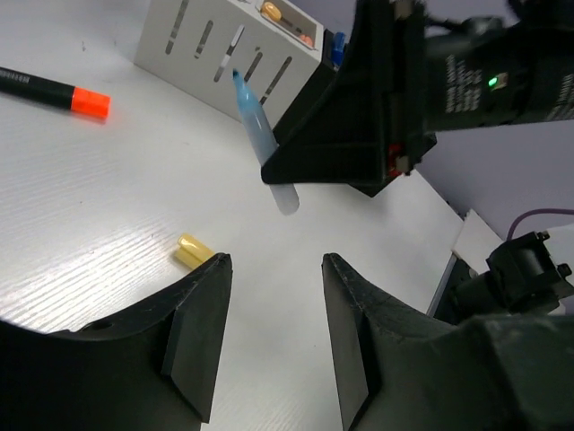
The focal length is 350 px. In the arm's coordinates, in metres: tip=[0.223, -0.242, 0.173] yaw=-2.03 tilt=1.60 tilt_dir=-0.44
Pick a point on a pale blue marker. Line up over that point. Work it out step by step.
Pale blue marker: pixel (254, 118)
Where the gripper would land: (167, 371)
Gap right in the image ~ -0.013 m (measured in the arm's xy plane; from this camera angle, the point appears right of the landing spot)
Gap up in the image ~ 0.107 m
Image right, in the arm's axes = (cos(yaw), sin(yaw)) = (cos(-2.03), sin(-2.03)) = (-0.443, -0.896)
Image up, in the arm's axes = (-sin(yaw), cos(yaw)) = (0.896, -0.443)
Move = gap right * image right + gap up * image up = -0.013 * (-0.443, -0.896) + 0.107 * (0.896, -0.443) = (0.102, -0.036) m
Goal = tip + move = (0.223, -0.242) + (0.102, -0.036) = (0.325, -0.278) m
Distance to move = sqrt(0.102**2 + (-0.036)**2) = 0.108 m
Lined up before moving (within 0.02 m)? 0.108 >= 0.02, so no
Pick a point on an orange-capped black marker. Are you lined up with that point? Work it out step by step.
Orange-capped black marker: pixel (58, 94)
Where the gripper would land: (167, 371)
Gap right in the image ~ -0.157 m
Gap up in the image ~ 0.214 m
Image right, in the arm's axes = (cos(yaw), sin(yaw)) = (cos(-2.03), sin(-2.03)) = (-0.443, -0.896)
Image up, in the arm's axes = (-sin(yaw), cos(yaw)) = (0.896, -0.443)
Move = gap right * image right + gap up * image up = -0.157 * (-0.443, -0.896) + 0.214 * (0.896, -0.443) = (0.261, 0.046) m
Goal = tip + move = (0.223, -0.242) + (0.261, 0.046) = (0.484, -0.196) m
Distance to move = sqrt(0.261**2 + 0.046**2) = 0.265 m
Lined up (within 0.02 m)? 0.265 >= 0.02, so no
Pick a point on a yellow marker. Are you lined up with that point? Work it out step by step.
Yellow marker: pixel (192, 251)
Where the gripper would land: (167, 371)
Gap right in the image ~ -0.004 m
Gap up in the image ~ 0.095 m
Image right, in the arm's axes = (cos(yaw), sin(yaw)) = (cos(-2.03), sin(-2.03)) = (-0.443, -0.896)
Image up, in the arm's axes = (-sin(yaw), cos(yaw)) = (0.896, -0.443)
Move = gap right * image right + gap up * image up = -0.004 * (-0.443, -0.896) + 0.095 * (0.896, -0.443) = (0.087, -0.039) m
Goal = tip + move = (0.223, -0.242) + (0.087, -0.039) = (0.310, -0.281) m
Distance to move = sqrt(0.087**2 + (-0.039)**2) = 0.095 m
Lined up (within 0.02 m)? 0.095 >= 0.02, so no
